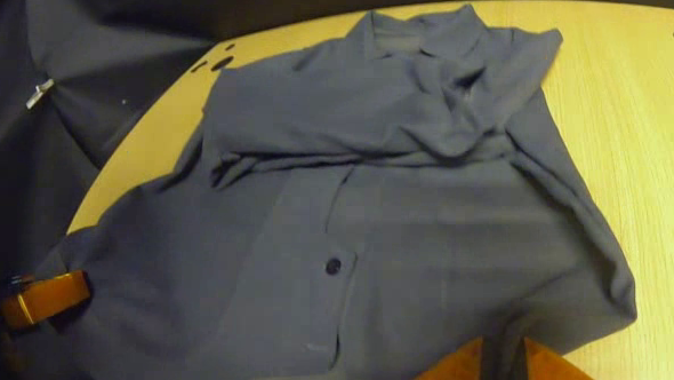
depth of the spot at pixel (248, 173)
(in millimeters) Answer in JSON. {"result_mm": 403}
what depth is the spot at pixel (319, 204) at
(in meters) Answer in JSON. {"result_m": 0.327}
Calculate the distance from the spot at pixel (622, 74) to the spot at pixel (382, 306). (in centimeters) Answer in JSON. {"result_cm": 39.1}
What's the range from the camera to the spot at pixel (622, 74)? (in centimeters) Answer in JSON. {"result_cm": 31.3}
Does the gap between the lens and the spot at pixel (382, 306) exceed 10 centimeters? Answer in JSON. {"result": true}
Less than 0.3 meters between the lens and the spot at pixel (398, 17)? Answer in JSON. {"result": false}
